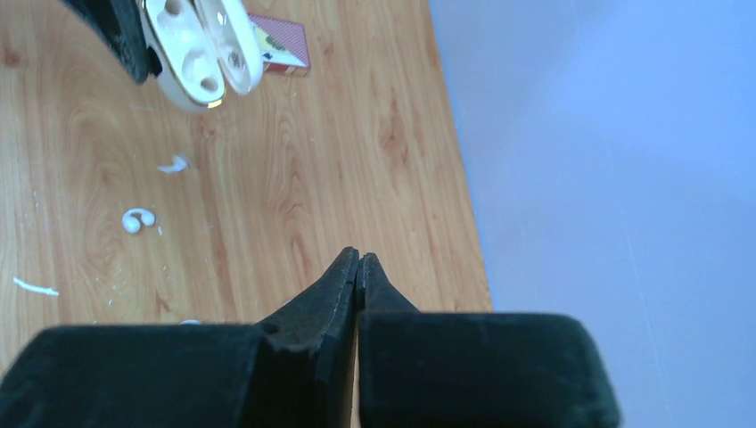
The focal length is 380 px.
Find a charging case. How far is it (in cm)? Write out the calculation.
Pixel: (201, 39)
Opposite edges: (153, 60), (254, 35)
Size in the image = sqrt((254 - 153)^2 + (60 - 35)^2) = 104 px
True size: about 4.6 cm
Depth = focal length * true size / size in the image = 380 * 4.6 / 104 = 16.8 cm
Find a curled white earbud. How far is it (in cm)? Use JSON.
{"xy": [132, 223], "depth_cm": 37.1}
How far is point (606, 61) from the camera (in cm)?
49.5
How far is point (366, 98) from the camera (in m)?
0.584
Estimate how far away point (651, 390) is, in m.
0.495
